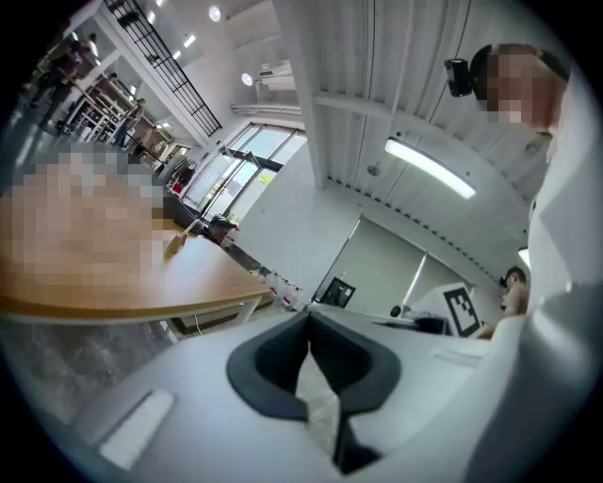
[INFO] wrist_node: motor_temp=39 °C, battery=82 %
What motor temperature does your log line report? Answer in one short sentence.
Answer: The log line reports a motor temperature of 39 °C.
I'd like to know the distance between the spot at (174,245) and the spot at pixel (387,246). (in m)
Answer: Just about 3.42 metres.
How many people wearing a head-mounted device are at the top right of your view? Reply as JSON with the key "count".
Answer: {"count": 1}
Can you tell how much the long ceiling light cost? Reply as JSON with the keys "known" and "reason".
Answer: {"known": false, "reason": "The photo doesn't show what the ceiling light cost."}
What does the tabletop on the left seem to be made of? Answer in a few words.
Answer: Light brown wood
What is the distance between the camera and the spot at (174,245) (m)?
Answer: Depth: 0.42 metres.
